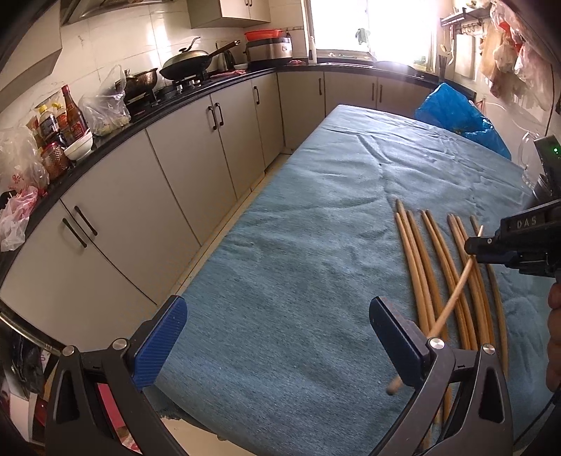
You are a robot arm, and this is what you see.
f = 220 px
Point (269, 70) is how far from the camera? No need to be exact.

117 centimeters

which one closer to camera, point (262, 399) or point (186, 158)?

Point (262, 399)

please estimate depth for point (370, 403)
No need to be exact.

10 centimeters

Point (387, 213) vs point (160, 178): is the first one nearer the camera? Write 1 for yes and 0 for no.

1

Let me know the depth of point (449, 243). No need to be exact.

19 centimeters

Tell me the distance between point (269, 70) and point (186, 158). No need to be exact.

93 centimeters

